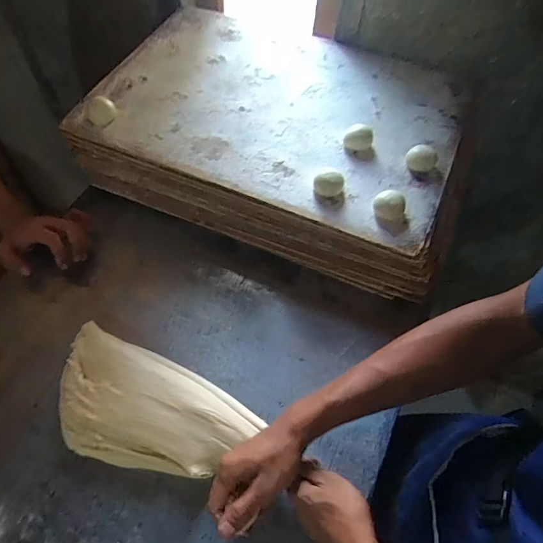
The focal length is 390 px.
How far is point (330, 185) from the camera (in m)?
0.546
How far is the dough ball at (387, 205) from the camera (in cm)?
53.4
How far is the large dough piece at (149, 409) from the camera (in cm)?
49.8
